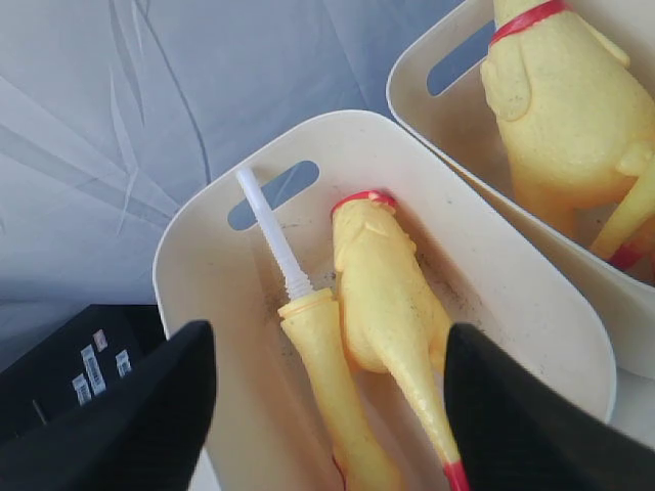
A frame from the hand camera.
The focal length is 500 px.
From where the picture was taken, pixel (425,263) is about 40.0 centimetres away.
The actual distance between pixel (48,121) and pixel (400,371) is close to 34.7 centimetres.
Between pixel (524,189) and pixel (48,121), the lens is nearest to pixel (524,189).
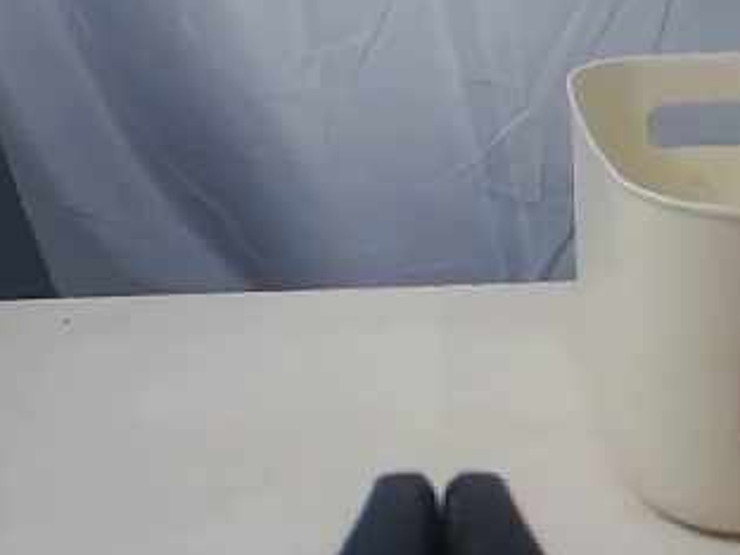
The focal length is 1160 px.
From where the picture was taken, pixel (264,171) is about 88.4 centimetres away.
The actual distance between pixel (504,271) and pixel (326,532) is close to 41.9 centimetres.
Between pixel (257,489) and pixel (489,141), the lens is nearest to pixel (257,489).
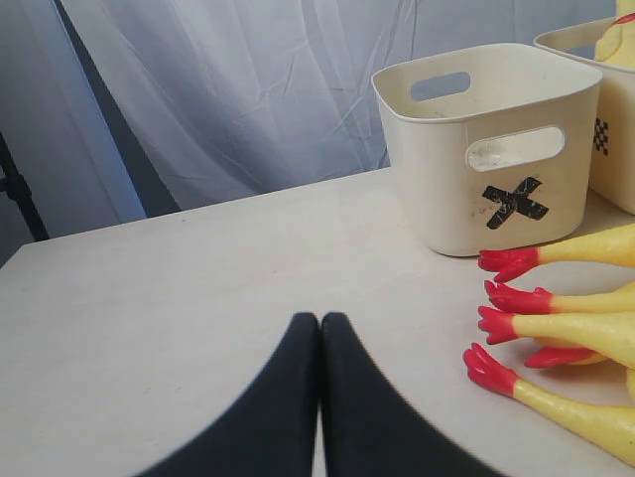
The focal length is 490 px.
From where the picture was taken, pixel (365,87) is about 78.7 centimetres away.
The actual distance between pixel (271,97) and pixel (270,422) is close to 77.7 centimetres.
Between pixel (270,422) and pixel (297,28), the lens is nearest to pixel (270,422).
